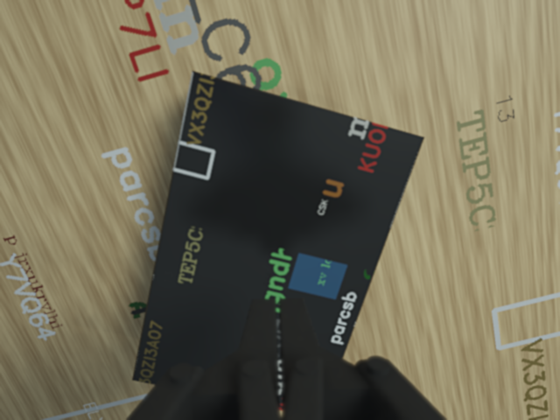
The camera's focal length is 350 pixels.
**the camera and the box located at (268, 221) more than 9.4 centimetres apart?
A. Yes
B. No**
A

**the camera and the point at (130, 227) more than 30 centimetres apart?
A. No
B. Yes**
A

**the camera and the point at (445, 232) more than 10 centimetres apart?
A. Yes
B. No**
A

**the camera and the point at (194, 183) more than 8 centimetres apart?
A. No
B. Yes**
B

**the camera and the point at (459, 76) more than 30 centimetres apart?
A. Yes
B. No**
B

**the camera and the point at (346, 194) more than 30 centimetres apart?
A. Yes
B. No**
B

